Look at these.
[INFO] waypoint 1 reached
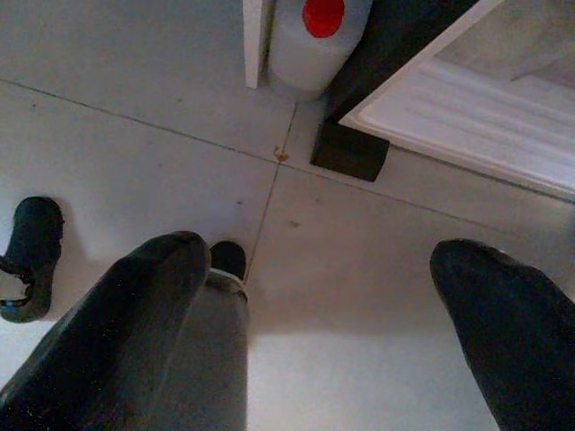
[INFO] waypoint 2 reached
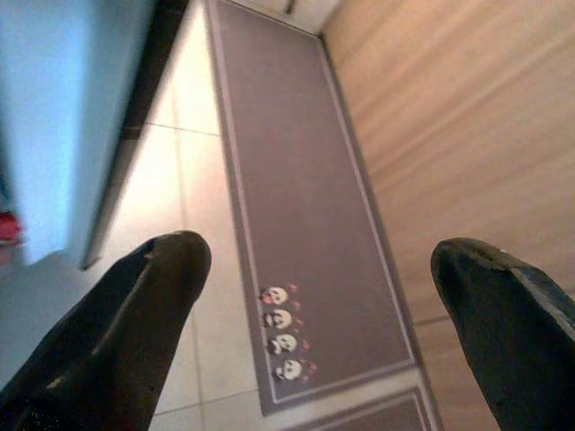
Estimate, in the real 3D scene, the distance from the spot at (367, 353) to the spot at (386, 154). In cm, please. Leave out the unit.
54.6

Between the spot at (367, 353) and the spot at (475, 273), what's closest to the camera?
spot at (475, 273)

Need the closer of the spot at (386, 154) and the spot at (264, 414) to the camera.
spot at (264, 414)

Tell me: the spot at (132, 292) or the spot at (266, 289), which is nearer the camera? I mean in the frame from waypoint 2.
spot at (132, 292)

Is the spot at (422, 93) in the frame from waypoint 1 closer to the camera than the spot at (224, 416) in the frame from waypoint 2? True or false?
True.

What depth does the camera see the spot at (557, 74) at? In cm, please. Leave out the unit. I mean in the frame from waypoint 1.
47.4

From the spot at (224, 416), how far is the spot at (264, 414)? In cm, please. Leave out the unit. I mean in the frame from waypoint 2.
8.1

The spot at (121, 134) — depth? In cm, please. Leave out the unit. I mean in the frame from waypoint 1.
54.0

